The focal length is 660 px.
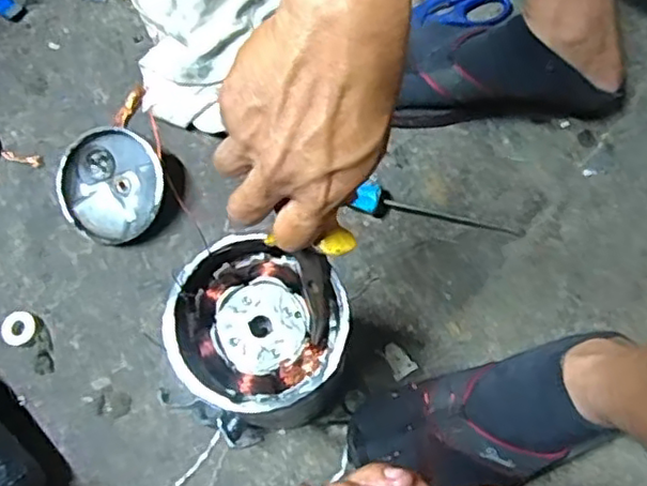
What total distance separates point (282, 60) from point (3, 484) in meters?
0.412

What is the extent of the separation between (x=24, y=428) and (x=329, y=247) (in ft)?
1.254

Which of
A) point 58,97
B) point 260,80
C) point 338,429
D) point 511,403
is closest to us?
point 260,80

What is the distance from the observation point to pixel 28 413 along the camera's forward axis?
1.997 feet

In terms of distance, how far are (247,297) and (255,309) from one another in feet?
0.034

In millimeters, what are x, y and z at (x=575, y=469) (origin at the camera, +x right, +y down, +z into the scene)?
(224, 201, 586)

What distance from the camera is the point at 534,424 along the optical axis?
0.522 meters

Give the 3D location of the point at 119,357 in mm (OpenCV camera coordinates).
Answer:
(-191, 106, 620)

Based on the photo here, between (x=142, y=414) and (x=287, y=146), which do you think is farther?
(x=142, y=414)

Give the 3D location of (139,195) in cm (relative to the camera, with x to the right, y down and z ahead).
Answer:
(-18.1, -4.7, 65.1)

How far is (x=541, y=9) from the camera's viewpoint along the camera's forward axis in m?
0.569

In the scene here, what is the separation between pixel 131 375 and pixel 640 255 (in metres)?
0.496

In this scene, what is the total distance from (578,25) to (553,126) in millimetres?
128

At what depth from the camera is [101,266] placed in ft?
2.110

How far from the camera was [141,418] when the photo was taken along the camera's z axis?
1.976 ft

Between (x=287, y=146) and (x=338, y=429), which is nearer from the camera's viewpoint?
(x=287, y=146)

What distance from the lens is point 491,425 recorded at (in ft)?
1.730

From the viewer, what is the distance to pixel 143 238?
647 mm

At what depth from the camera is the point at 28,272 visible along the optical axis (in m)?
0.646

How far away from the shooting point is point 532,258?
63.6cm

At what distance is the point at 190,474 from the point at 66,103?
40.2 cm

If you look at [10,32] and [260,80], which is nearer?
[260,80]

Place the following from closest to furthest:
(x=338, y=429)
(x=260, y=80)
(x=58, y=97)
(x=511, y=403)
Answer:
(x=260, y=80) < (x=511, y=403) < (x=338, y=429) < (x=58, y=97)
